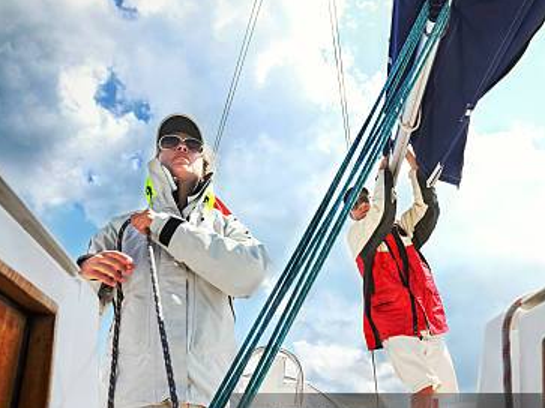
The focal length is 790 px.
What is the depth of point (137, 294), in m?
2.457
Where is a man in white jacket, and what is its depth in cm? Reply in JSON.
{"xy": [146, 407], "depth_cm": 231.3}
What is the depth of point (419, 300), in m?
4.220
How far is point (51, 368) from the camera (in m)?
1.461
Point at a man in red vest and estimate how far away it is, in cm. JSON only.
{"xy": [407, 308], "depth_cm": 417.6}
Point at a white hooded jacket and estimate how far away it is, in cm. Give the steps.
Location: (185, 294)
Edges: (158, 402), (197, 195)
Apparent size = √((197 − 158)² + (402 − 195)²) = 211 px
Actual size ≈ 64.8 cm
Distance from the camera = focal length × actual size / apparent size = 790 × 64.8 / 211 = 242.6 cm
